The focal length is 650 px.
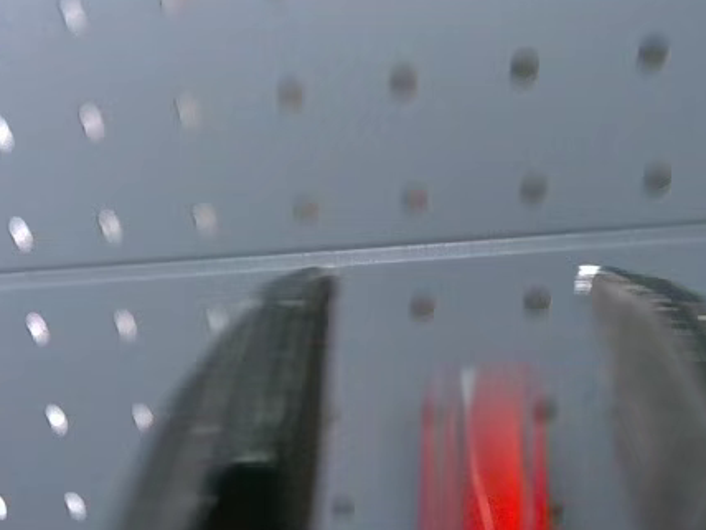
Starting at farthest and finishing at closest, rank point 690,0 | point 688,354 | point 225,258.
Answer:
point 225,258 > point 690,0 > point 688,354

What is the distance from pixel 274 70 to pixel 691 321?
10.7 centimetres

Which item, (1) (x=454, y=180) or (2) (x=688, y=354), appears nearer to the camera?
(2) (x=688, y=354)

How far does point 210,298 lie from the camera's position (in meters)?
0.171

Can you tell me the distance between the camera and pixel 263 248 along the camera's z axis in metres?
0.165

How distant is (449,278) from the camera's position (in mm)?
157

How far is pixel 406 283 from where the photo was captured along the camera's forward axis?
16.0 cm

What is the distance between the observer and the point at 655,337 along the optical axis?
0.258 ft

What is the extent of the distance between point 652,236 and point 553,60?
0.151ft

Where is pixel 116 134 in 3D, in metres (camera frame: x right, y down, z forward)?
(-0.058, -0.032, 0.163)

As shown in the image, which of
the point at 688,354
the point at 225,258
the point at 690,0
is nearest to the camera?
the point at 688,354

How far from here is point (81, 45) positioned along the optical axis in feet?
0.518

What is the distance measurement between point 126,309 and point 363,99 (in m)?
0.083

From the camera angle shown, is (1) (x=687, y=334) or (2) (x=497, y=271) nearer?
(1) (x=687, y=334)

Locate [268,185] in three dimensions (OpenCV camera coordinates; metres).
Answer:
(-0.020, -0.019, 0.160)

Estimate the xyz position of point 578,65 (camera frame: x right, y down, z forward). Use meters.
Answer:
(0.049, -0.043, 0.135)

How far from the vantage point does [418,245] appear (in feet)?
0.512

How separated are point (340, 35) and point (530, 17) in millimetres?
42

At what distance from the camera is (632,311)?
87 millimetres

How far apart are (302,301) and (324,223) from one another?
2.96 inches

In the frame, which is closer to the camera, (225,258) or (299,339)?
(299,339)

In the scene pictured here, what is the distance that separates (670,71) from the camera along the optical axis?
0.431 feet

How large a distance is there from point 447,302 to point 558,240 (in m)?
0.031
